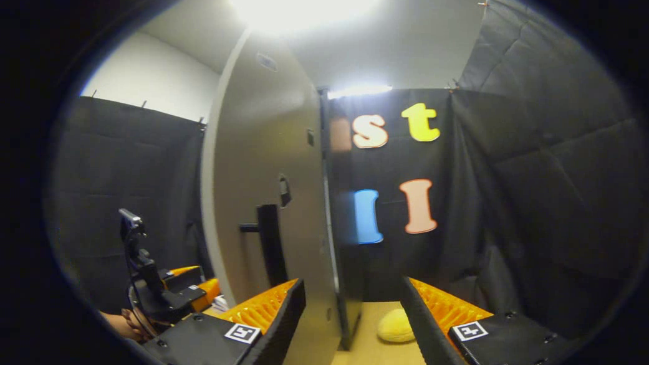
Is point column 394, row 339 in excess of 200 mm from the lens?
Yes.

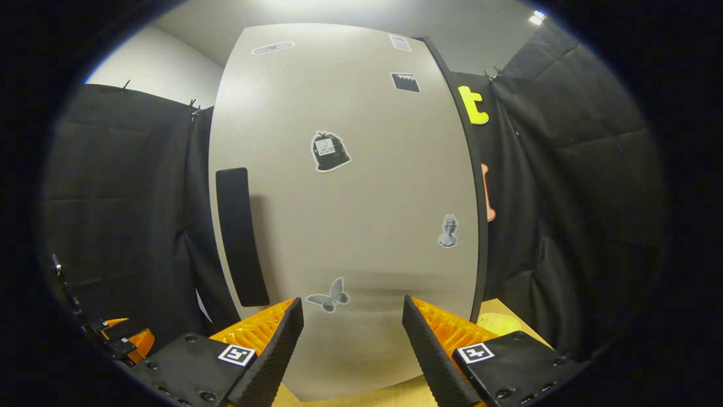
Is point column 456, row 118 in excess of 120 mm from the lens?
Yes.

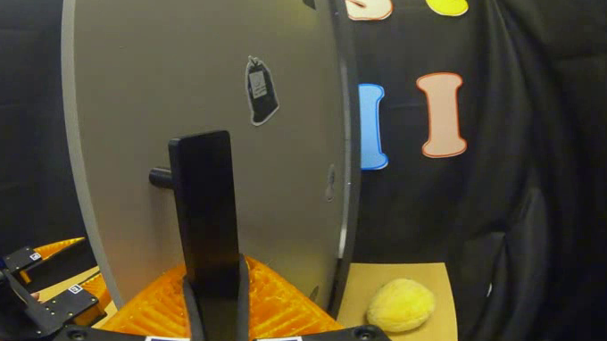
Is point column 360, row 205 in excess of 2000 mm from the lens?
No.

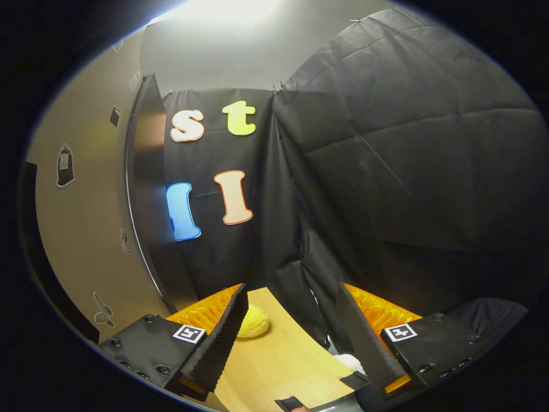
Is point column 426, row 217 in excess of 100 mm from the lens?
Yes.

